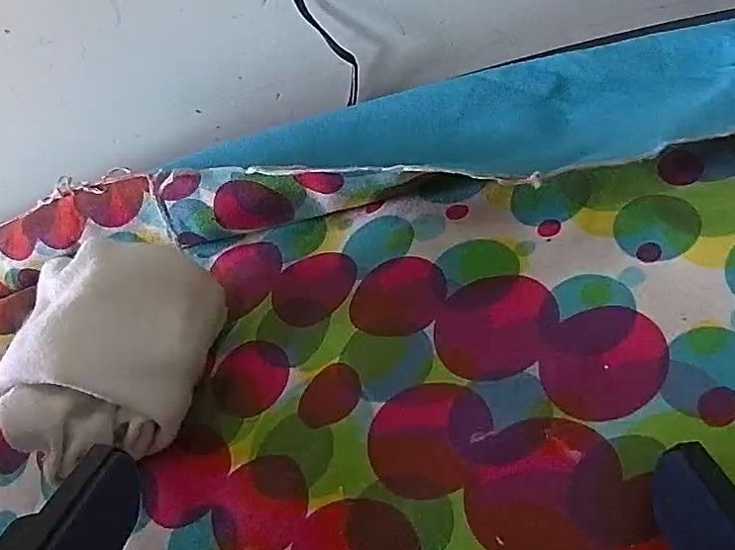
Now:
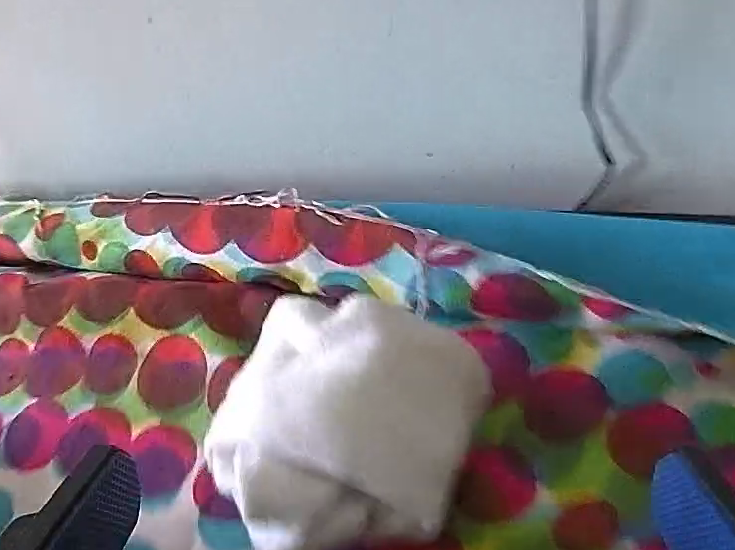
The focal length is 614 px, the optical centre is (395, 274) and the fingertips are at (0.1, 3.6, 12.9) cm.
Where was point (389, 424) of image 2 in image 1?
[102, 335]
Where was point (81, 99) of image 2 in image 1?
out of view
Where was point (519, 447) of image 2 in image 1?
[272, 339]
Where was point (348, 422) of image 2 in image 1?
[68, 343]
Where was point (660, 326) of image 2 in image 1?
[383, 183]
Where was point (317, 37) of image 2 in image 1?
[66, 45]
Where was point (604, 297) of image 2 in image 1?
[310, 170]
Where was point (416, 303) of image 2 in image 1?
[177, 238]
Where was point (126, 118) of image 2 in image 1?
out of view
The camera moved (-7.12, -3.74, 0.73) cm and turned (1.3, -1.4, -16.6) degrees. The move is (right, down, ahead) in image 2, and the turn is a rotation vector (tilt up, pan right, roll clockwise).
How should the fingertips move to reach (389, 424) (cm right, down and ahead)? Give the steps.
In image 1: (102, 335)
Lens distortion: too large to triangulate
Depth ≈ 13.8 cm
Right of the camera = (x - centre x) * depth / focal length = (389 - 395) * 13.8 / 614 = -0.1 cm
Down from the camera = (y - centre y) * depth / focal length = (424 - 274) * 13.8 / 614 = 3.4 cm
From the fingertips = (right, down, depth) - fingertips = (-0.1, 3.4, 13.8) - (0.1, 3.6, 12.9) = (-0.2, -0.2, 0.9) cm
Is that point where the fingertips would close? maybe
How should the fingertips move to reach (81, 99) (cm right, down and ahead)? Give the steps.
In image 1: out of view, so can't triangulate
Depth ≈ 25.8 cm
Right of the camera ≈ -15.1 cm
Down from the camera ≈ -8.4 cm
From the fingertips = (right, down, depth) - fingertips = (-15.1, -8.4, 25.8) - (0.1, 3.6, 12.9) = (-15.2, -12.0, 12.9) cm
Is that point where the fingertips would close? no
